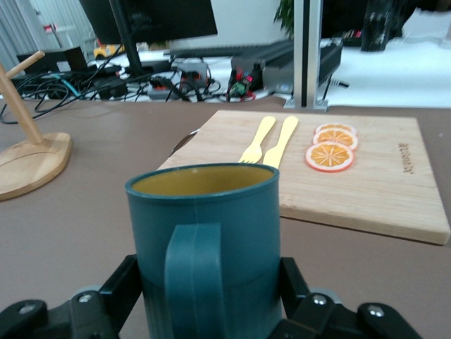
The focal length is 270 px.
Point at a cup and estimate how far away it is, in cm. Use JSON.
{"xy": [206, 222], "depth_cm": 11.2}
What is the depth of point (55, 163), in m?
0.451
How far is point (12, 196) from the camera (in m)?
0.395
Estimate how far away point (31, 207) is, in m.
0.372
